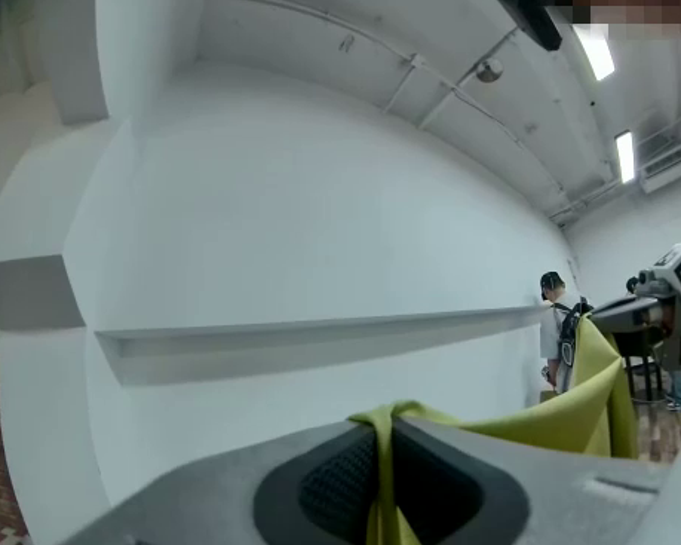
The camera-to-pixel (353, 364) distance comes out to 0.83 m.
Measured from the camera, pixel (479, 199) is 1.61 m away.
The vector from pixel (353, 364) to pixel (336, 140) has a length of 1.12 m.
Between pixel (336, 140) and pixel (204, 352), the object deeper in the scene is pixel (336, 140).
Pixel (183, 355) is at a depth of 0.66 m.
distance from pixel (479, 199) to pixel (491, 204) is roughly 0.21 m
